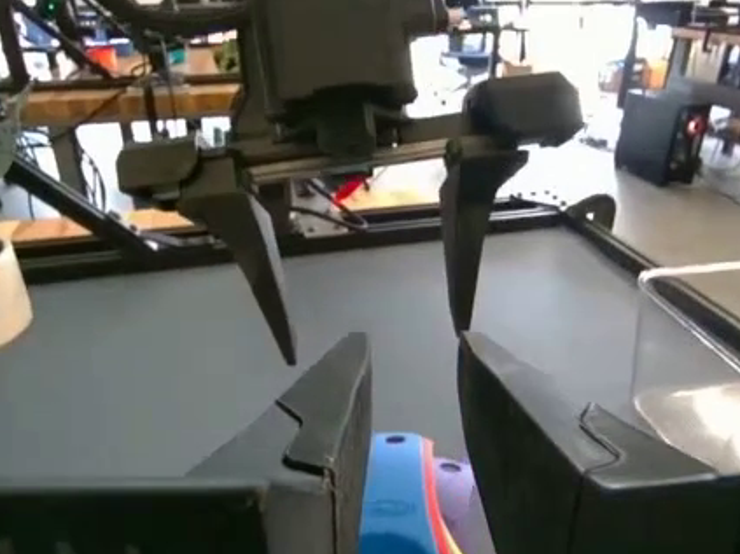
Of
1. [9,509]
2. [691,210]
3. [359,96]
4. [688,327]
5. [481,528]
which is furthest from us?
[691,210]

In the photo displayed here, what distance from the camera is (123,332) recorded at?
0.50 metres

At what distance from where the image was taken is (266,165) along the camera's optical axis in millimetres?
218

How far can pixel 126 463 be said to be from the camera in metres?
0.37

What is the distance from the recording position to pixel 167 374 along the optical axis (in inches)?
17.71

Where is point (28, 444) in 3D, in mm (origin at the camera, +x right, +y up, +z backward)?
(-230, -113, -383)

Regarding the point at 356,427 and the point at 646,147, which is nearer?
the point at 356,427

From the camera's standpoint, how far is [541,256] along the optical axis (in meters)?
0.63

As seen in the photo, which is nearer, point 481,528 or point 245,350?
point 481,528

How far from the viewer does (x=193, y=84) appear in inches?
66.97

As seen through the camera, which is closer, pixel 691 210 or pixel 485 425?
pixel 485 425

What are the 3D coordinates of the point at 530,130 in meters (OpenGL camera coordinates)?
(0.058, 0.053, -0.202)

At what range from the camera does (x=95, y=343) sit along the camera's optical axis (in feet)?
1.61

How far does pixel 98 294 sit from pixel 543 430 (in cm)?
57.6

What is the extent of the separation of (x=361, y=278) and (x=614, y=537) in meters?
0.54

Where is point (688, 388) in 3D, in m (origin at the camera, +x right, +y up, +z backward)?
(0.237, -0.083, -0.418)

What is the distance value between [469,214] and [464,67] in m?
5.22

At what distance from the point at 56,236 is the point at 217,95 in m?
1.13

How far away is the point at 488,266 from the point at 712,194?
3316mm

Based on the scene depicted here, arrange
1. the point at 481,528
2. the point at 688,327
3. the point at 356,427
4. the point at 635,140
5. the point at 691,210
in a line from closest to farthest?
the point at 356,427 → the point at 481,528 → the point at 688,327 → the point at 691,210 → the point at 635,140

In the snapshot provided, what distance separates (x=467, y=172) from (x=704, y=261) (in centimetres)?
270.7

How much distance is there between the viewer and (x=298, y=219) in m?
0.68

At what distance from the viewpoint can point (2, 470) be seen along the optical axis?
1.190ft
